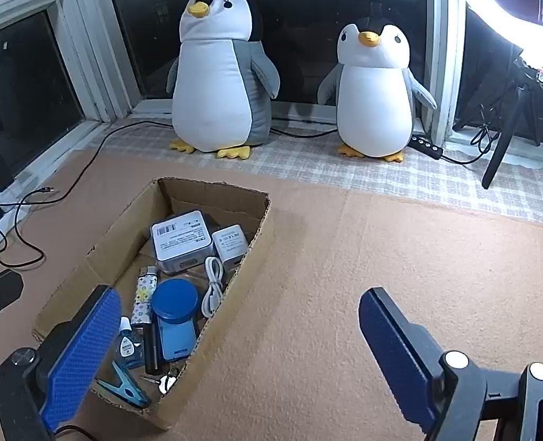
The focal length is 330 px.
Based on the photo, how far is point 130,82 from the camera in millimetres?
691

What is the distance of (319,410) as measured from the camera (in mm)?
253

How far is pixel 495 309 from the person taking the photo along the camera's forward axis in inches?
11.49

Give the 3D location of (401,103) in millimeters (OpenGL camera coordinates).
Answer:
(190, 162, -425)

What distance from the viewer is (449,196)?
42.4 centimetres

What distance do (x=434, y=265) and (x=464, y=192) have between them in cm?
15.3

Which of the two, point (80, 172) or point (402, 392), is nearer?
point (402, 392)

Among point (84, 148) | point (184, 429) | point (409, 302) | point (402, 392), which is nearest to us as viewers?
point (402, 392)

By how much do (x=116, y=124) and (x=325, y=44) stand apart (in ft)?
1.713

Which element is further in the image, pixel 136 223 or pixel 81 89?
pixel 81 89

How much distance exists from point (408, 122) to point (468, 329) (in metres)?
0.302

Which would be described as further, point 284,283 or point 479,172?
point 479,172

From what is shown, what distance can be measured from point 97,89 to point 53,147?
0.567 feet

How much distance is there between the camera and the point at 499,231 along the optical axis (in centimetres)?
36.2

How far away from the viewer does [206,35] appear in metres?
0.441

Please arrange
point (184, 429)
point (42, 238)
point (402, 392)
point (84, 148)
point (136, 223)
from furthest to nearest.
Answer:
point (84, 148)
point (42, 238)
point (136, 223)
point (184, 429)
point (402, 392)

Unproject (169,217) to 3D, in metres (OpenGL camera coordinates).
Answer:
(-0.141, 0.003, -0.441)

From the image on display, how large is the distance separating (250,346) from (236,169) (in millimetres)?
294

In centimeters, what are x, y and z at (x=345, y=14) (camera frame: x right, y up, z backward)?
(13.1, 33.4, -45.5)

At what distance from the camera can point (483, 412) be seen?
55 millimetres

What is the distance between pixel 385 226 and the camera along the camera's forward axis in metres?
0.397

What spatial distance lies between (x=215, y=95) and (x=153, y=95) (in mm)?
331

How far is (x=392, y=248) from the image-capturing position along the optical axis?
37.2 centimetres
